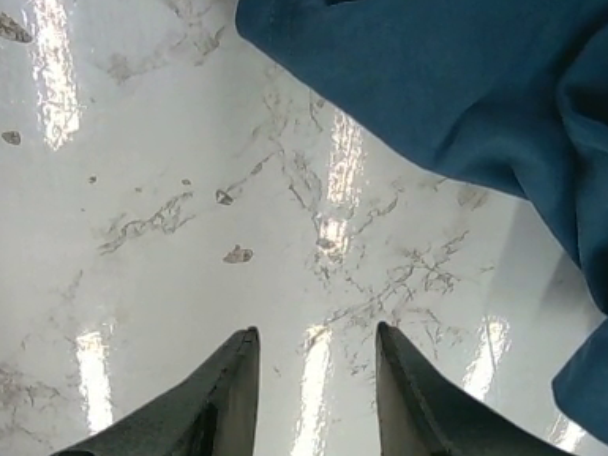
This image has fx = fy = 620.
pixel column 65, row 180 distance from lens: 21.1 cm
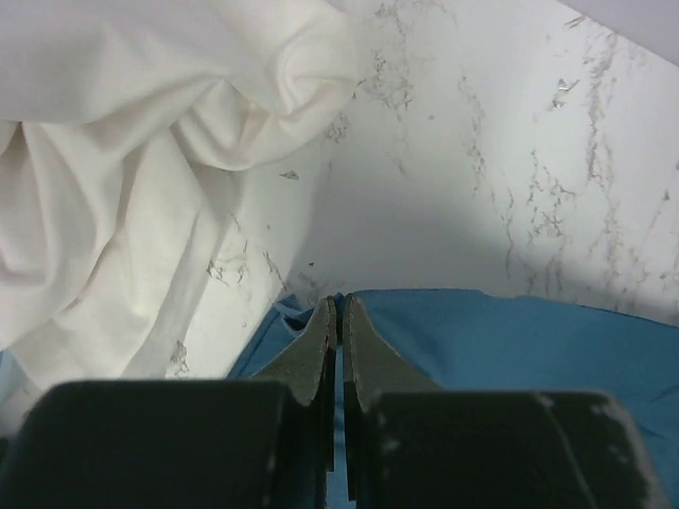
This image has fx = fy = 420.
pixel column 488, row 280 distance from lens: 32.0 cm
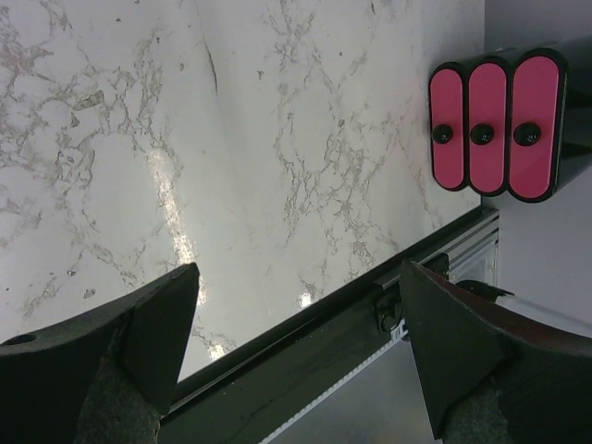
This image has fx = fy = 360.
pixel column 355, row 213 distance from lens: 51.5 cm
